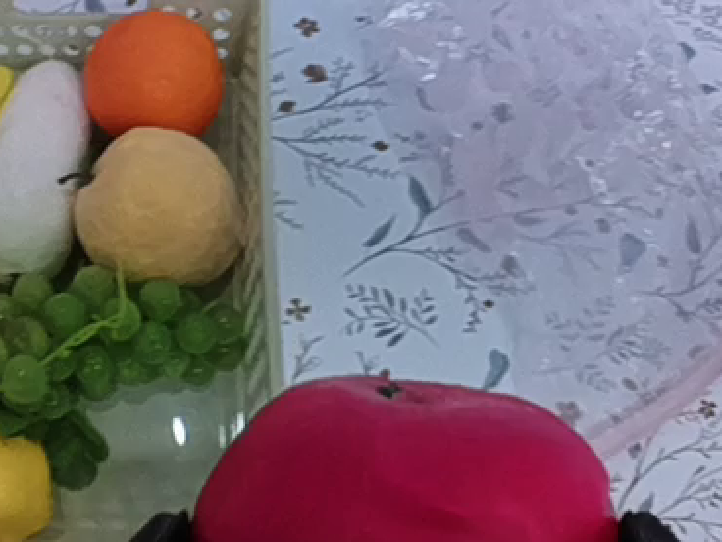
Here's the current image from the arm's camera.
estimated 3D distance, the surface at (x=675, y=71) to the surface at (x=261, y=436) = 52cm.
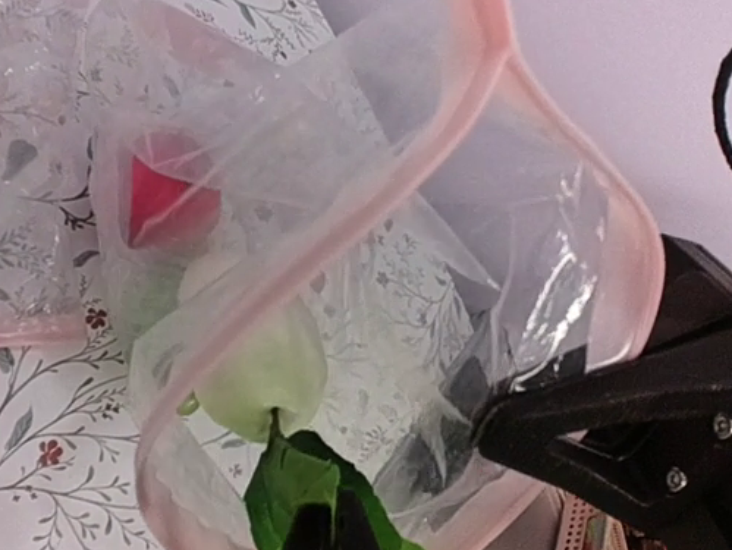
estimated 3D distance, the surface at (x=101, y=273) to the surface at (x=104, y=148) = 9cm.
